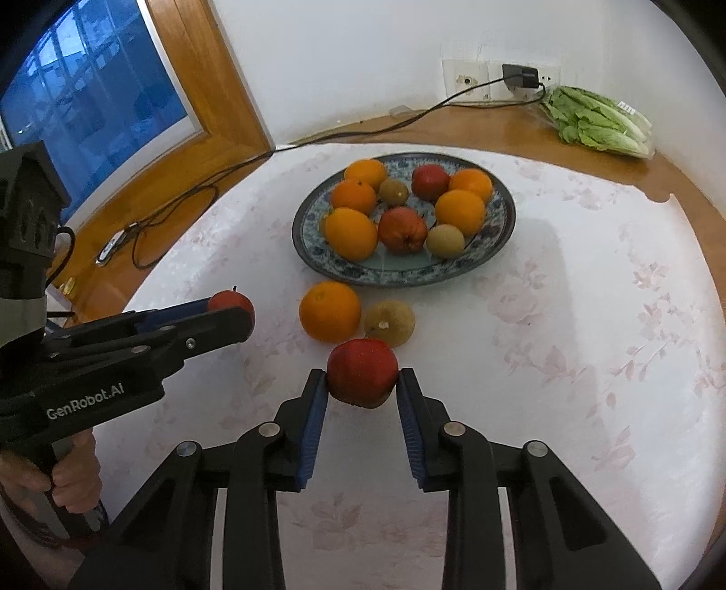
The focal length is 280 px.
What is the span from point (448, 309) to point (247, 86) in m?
0.468

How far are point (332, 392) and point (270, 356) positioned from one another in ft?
0.248

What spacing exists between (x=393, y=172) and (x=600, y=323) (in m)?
0.225

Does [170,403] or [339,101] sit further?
[339,101]

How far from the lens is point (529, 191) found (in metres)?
0.211

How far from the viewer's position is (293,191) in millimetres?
293

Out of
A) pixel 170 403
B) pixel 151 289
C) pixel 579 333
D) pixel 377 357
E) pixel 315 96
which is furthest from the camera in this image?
pixel 315 96

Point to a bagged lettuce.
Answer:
(593,117)

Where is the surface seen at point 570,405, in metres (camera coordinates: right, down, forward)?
(0.110, 0.053, 0.111)

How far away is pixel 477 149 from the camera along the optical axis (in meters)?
0.284

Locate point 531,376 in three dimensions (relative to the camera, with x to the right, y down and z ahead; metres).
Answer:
(0.090, 0.038, 0.128)

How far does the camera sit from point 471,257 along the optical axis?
0.554ft

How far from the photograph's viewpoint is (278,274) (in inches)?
8.45

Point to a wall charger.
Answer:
(522,74)

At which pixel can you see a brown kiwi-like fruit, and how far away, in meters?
[388, 324], 0.141 meters

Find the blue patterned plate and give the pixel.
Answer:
(408, 278)

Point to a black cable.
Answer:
(218, 177)

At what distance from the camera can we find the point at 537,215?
0.629 feet

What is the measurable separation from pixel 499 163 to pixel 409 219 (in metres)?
0.173

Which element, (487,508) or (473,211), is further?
(473,211)

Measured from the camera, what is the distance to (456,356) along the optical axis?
0.146 meters

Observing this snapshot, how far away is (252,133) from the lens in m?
0.392
